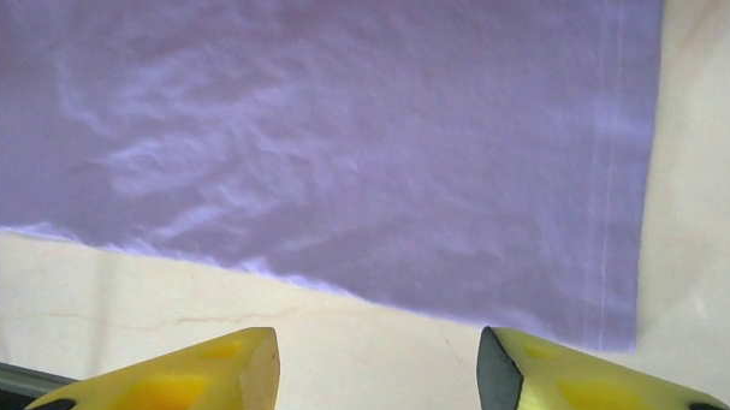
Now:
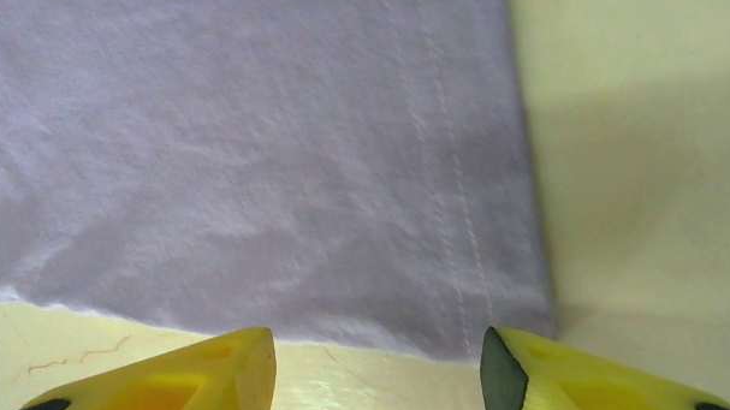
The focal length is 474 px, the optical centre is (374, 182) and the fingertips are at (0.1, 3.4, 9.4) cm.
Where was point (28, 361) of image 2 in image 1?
[180, 312]
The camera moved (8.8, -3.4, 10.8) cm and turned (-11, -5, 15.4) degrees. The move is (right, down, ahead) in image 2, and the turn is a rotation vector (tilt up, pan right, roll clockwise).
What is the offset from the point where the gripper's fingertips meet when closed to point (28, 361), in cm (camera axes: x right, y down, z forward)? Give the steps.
Match in image 1: (180, 312)
Lens distortion: small
With the camera's turn undone = (180, 312) rotated by (11, 5, -15.4) degrees = (260, 255)
Parallax in x = 260 - 28 = 232 px
Pixels from centre = 260 - 374 = -114 px
Depth = (focal length * move right - pixels from centre * move ahead) / parallax = (474 * 8.8 - (-114) * 10.8) / 232 = (4171.2 - (-1231.2)) / 232 = 5402.4 / 232 = 23.3 cm
Right of the camera ~ -17.2 cm
Down from the camera ~ 8.9 cm
From the fingertips = (right, down, depth) - fingertips = (-17.2, 8.9, 23.3) - (0.1, 3.4, 9.4) = (-17.3, 5.5, 13.9) cm
If I closed now, would that point be between the fingertips? no
